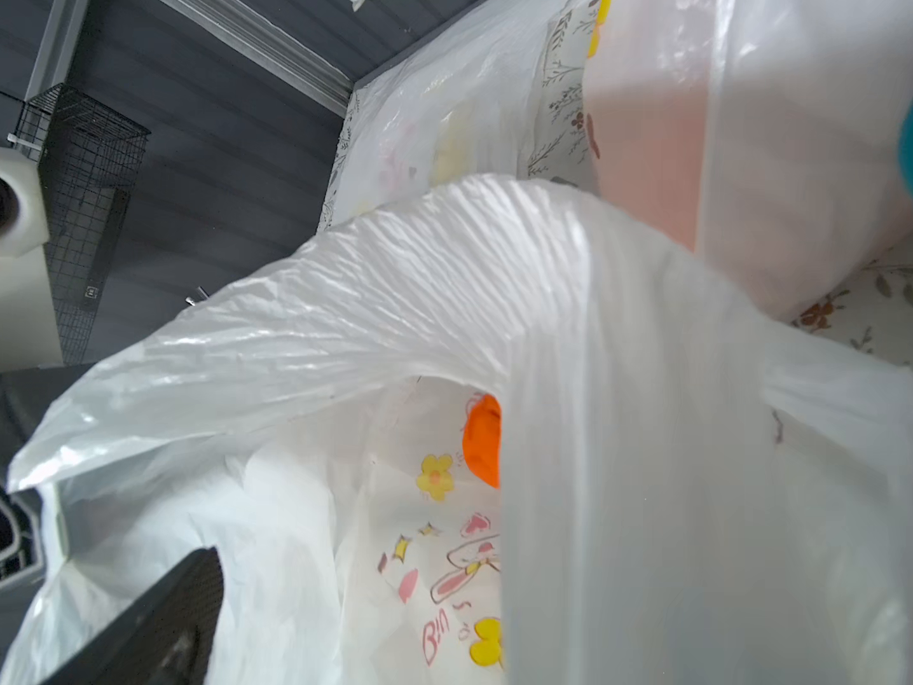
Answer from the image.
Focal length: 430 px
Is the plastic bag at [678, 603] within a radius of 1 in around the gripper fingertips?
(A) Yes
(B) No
(B) No
